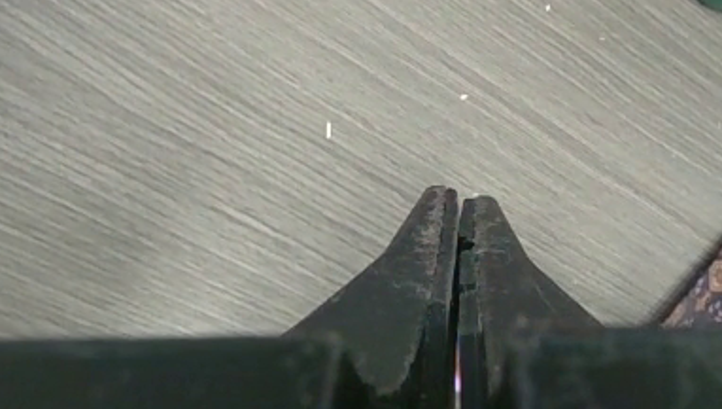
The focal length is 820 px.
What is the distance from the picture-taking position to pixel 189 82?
1.069 feet

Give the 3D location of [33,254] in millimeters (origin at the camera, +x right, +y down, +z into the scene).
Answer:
(-111, 16, 299)

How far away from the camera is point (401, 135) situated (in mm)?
360

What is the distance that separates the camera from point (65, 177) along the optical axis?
1.004 ft

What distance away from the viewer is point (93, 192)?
309mm

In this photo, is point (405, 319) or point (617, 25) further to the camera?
point (617, 25)

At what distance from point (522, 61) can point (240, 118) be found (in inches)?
5.62

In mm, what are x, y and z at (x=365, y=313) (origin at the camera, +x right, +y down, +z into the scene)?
(1, 12, 92)

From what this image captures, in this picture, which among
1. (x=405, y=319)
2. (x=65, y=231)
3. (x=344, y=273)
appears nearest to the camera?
(x=405, y=319)

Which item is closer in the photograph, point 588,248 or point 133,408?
point 133,408

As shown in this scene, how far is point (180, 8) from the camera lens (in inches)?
12.89

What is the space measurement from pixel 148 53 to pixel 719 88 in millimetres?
311

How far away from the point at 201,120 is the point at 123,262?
60 mm

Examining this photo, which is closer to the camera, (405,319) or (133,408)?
(133,408)

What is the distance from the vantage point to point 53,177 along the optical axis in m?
0.304

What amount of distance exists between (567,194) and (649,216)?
5.3 centimetres

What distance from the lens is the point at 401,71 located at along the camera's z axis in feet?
1.193

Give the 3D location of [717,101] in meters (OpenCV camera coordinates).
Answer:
(0.203, -0.058, 0.441)

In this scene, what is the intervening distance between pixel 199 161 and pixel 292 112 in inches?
1.69

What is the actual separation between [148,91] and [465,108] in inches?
5.51

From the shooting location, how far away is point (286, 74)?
0.342 m

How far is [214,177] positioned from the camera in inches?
12.85

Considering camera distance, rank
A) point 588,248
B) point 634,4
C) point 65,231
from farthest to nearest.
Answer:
point 634,4 > point 588,248 > point 65,231
